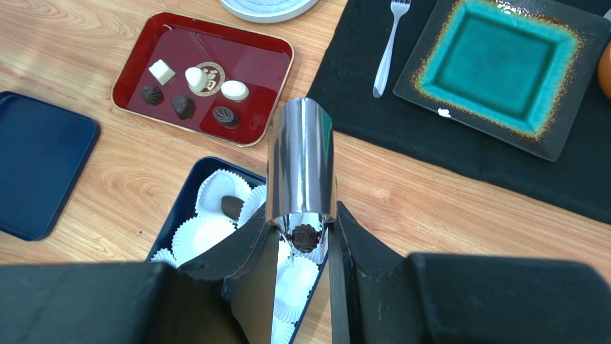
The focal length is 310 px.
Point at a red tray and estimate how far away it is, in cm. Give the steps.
Position in the image: (249, 55)
Edges: (186, 128), (218, 24)
Size in pixels = sqrt((218 - 186)^2 + (128 - 24)^2) = 109 px
True size ≈ 16.4 cm
Distance = focal length * true size / size in pixels = 310 * 16.4 / 109 = 46.6 cm
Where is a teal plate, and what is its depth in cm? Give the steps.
Position in the image: (499, 68)
Edges: (426, 25), (584, 92)
Size in pixels = sqrt((584 - 426)^2 + (92 - 25)^2) = 172 px
True size ≈ 21.0 cm
Distance = focal length * true size / size in pixels = 310 * 21.0 / 172 = 37.8 cm
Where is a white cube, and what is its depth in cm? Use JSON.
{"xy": [160, 69], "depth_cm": 44.2}
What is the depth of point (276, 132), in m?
0.130
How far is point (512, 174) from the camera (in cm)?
36.8
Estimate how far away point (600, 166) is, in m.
0.363
